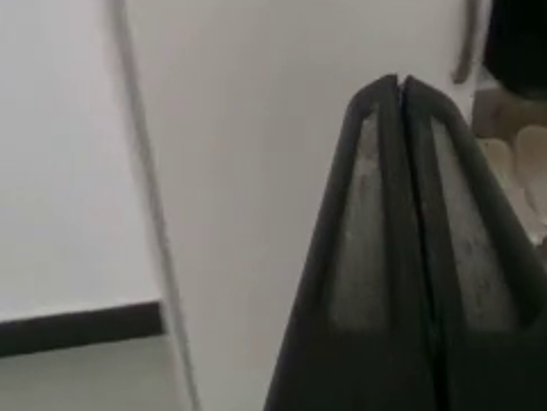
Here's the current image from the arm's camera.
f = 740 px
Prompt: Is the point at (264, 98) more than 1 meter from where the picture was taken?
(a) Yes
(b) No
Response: b

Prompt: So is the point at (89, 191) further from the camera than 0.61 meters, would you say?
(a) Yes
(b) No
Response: a

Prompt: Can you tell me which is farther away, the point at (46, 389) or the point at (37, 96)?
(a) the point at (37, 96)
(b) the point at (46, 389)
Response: b

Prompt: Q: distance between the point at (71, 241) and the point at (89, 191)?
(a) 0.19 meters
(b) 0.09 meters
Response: b

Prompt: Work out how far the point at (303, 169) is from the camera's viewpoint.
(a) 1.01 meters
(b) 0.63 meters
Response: b

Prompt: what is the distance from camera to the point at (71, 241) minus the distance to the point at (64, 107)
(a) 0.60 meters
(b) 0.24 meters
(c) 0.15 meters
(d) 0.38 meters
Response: c

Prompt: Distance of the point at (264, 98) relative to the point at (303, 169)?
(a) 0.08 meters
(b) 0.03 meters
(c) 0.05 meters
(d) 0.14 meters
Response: a

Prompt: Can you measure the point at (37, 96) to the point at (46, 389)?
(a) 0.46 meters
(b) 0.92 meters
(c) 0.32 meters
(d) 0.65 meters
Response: a

